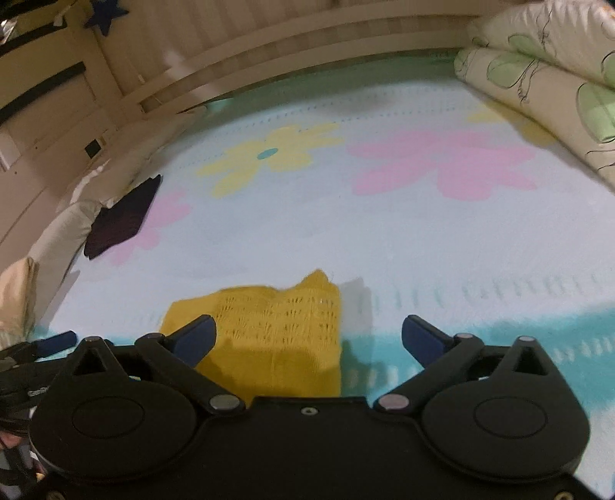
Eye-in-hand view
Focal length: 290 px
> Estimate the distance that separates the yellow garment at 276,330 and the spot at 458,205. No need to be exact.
That's roughly 10 inches.
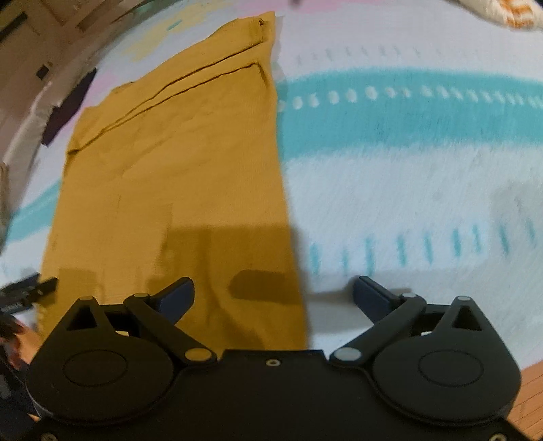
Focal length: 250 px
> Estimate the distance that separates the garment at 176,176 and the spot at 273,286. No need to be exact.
That's roughly 5 inches.
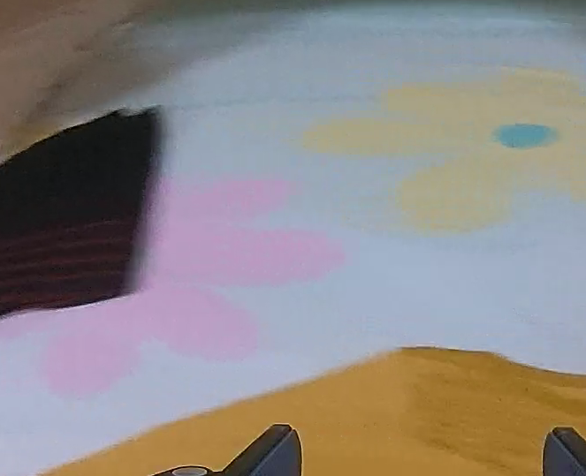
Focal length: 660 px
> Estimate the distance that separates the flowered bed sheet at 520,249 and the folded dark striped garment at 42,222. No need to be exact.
That's roughly 14 inches.
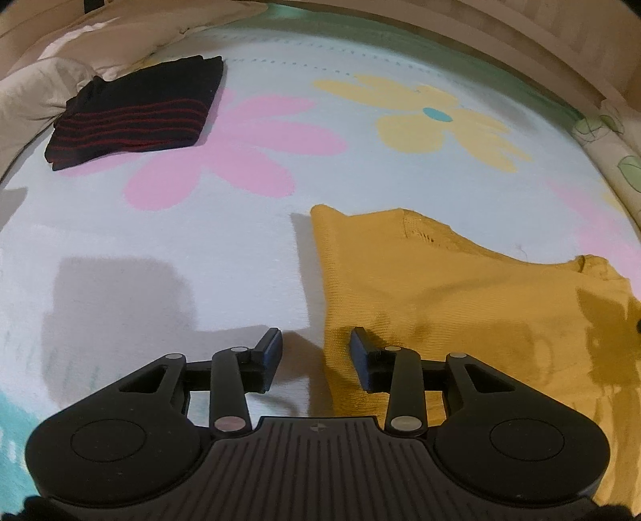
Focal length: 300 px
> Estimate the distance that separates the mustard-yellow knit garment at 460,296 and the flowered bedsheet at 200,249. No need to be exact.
That's roughly 7 inches.
